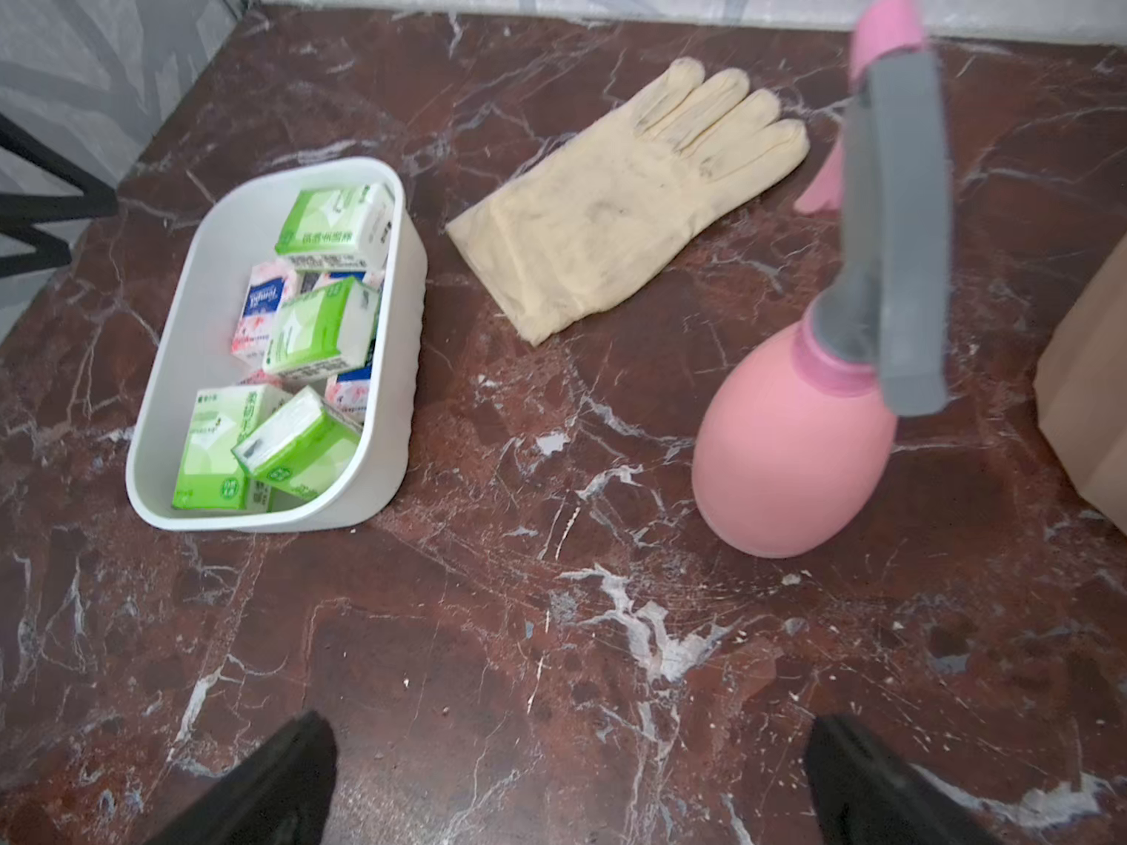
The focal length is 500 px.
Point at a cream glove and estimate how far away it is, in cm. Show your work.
Pixel: (568, 238)
Opposite edges: (491, 293), (771, 93)
Size in the image = sqrt((771 - 491)^2 + (293 - 93)^2) = 344 px
Actual size: about 24.9 cm
Depth = focal length * actual size / size in the image = 500 * 24.9 / 344 = 36.2 cm
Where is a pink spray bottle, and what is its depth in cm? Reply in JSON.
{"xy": [810, 402], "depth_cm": 16.7}
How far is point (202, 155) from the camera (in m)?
0.503
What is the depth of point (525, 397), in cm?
33.6
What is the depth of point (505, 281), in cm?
35.7
